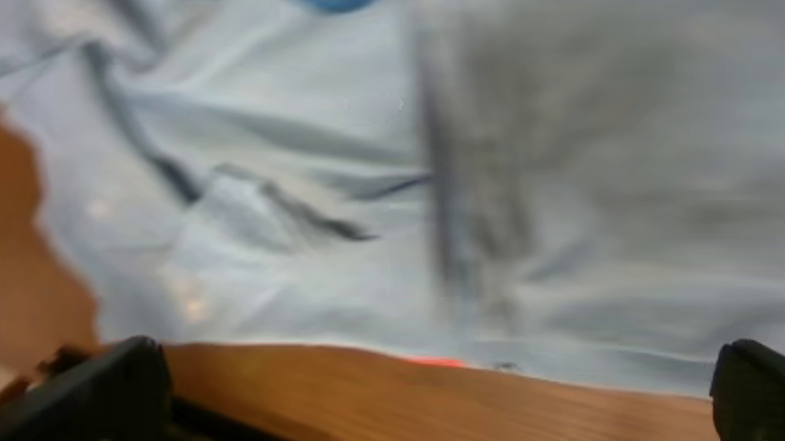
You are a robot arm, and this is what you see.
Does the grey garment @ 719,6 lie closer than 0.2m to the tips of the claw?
yes
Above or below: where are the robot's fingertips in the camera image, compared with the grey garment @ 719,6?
below
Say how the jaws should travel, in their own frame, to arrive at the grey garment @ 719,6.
right 0.080m, then up 0.041m, then forward 0.098m
